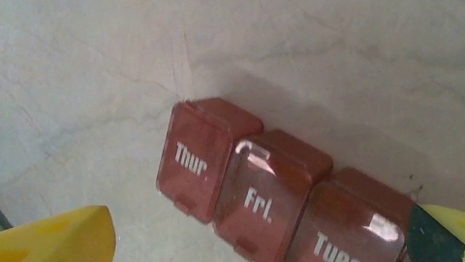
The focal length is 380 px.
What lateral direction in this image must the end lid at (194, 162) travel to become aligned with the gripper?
right
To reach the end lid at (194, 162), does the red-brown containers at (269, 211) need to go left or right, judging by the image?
left
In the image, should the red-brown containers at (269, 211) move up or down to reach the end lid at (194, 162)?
up
